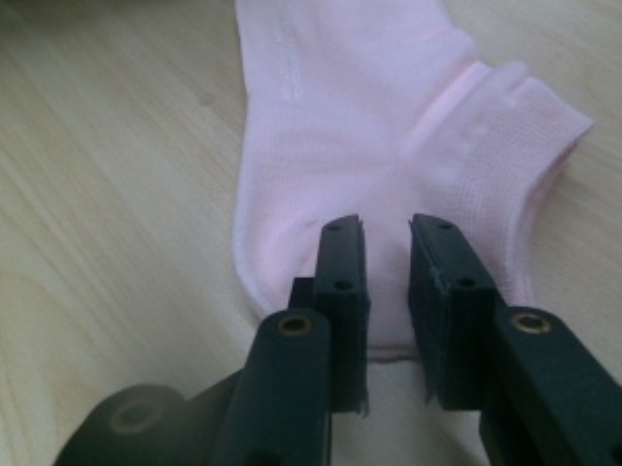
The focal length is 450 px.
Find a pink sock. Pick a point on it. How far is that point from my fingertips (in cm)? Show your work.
Where the fingertips would meet: at (383, 253), depth ≈ 11.2 cm
Pink sock: at (394, 131), depth ≈ 12.8 cm
Forward = object depth - fingertip depth = 12.8 - 11.2 = 1.6 cm
Right of the fingertips ≈ 0.5 cm
Down from the fingertips ≈ -3.4 cm
Straight-line distance = sqrt(forward^2 + right^2 + down^2) = sqrt(1.6^2 + 0.5^2 + (-3.4)^2) = 3.8 cm
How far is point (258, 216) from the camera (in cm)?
11.4
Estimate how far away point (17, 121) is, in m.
0.16
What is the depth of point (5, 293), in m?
0.12
